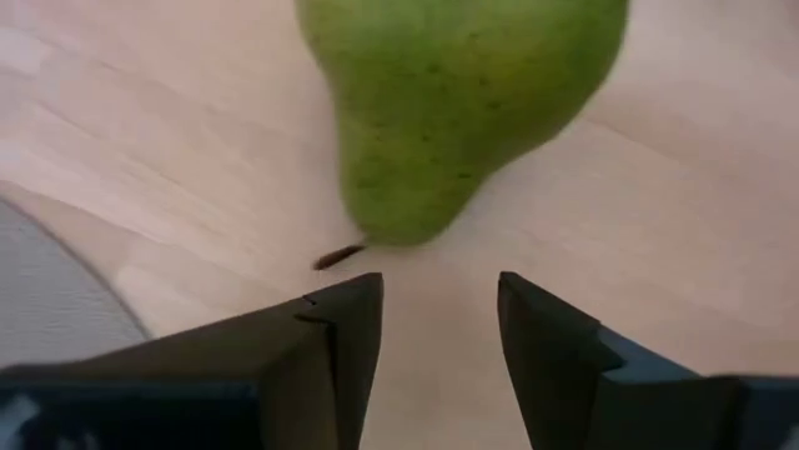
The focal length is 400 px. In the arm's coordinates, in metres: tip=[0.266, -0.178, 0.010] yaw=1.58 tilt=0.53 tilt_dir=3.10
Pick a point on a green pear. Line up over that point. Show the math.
Green pear: at (456, 106)
Spot straight below the gripper: (427, 294)
Offset right in the image ≈ 0.000 m
Offset up in the image ≈ 0.036 m
Image right, in the arm's axes = (cos(yaw), sin(yaw)) = (cos(1.58), sin(1.58)) = (-0.009, 1.000)
Image up, in the arm's axes = (-sin(yaw), cos(yaw)) = (-1.000, -0.009)
Move = offset right * image right + offset up * image up = 0.000 * (-0.009, 1.000) + 0.036 * (-1.000, -0.009) = (-0.036, 0.000) m
New position = tip + move = (0.266, -0.178) + (-0.036, 0.000) = (0.230, -0.178) m
Length of the move = sqrt((-0.036)^2 + 0.000^2) = 0.036 m
Lined up before the move (within 0.02 m)? 0.036 >= 0.02, so no
